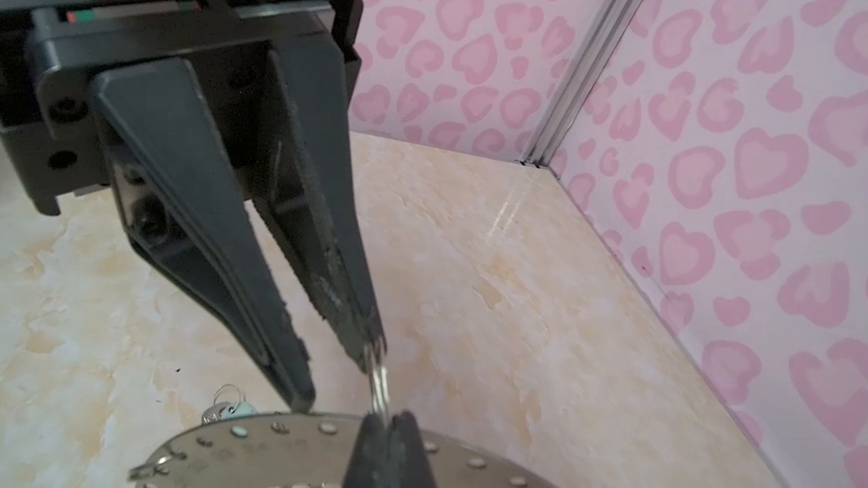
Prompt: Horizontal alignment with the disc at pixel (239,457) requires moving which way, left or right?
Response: Left.

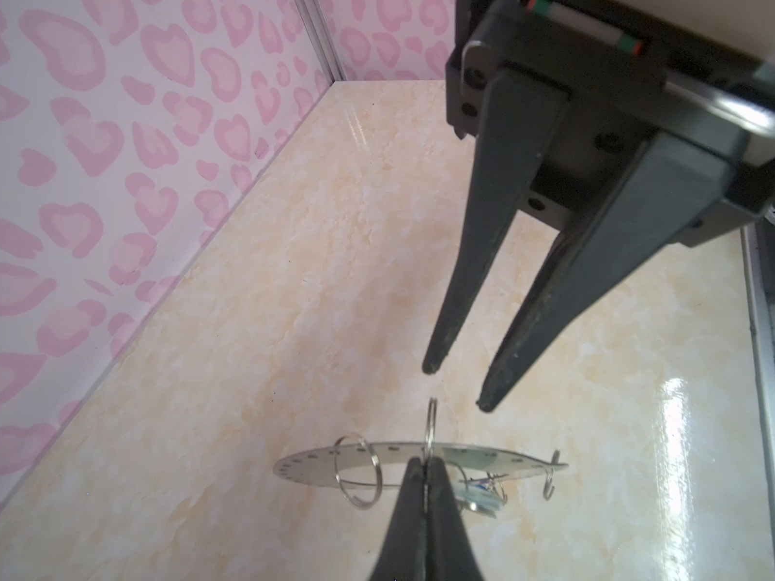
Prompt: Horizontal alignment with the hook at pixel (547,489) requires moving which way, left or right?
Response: Right.

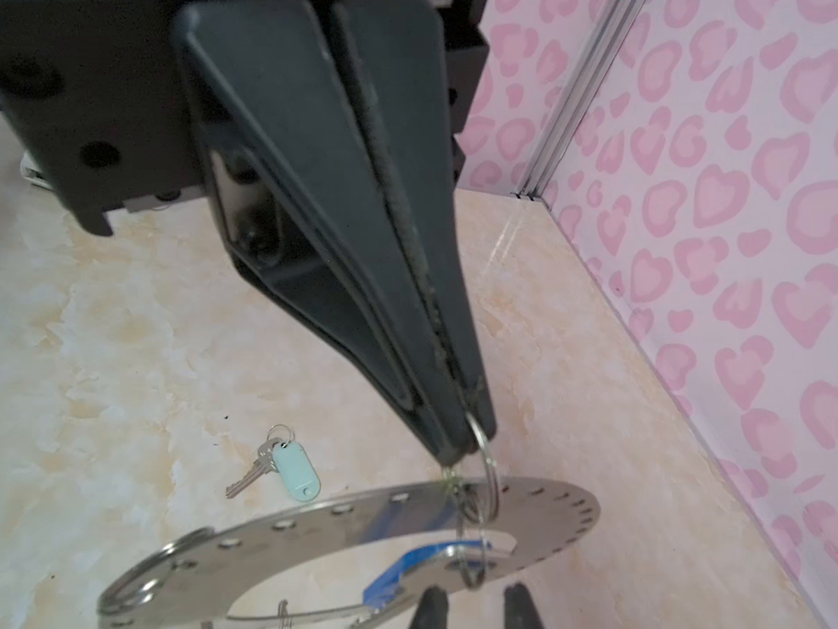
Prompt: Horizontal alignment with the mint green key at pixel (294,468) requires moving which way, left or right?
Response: Left.

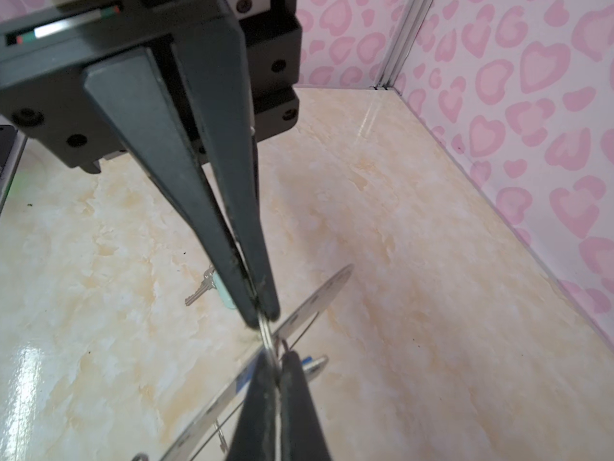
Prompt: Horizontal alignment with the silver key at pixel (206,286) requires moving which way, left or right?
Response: Left.

